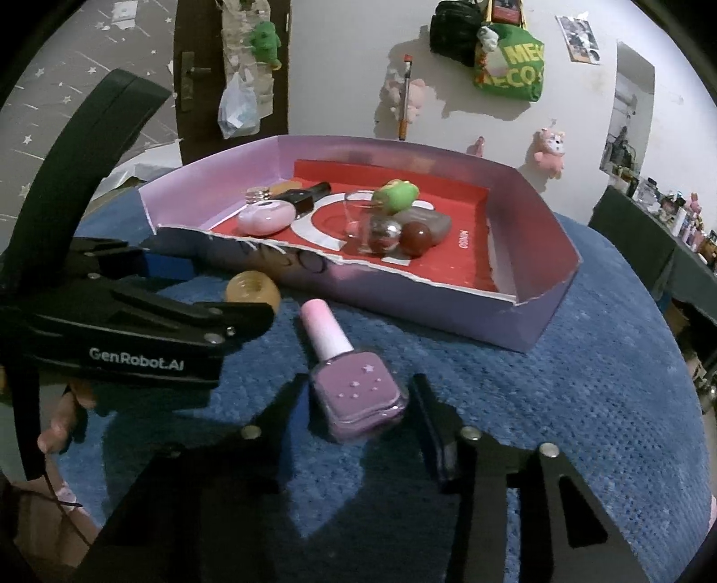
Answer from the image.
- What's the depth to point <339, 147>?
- In camera coordinates, point <339, 147> has a depth of 30.3 cm.
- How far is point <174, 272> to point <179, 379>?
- The direct distance between point <174, 272> and point <179, 379> works out to 12.2 cm.
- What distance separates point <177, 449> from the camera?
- The distance between the camera and point <177, 449> comes out to 6.2 cm.
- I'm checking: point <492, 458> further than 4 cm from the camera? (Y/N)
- Y.
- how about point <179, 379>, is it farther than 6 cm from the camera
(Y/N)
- Y.
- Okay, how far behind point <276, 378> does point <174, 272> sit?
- Depth-wise, point <174, 272> exceeds point <276, 378> by 3.9 cm.
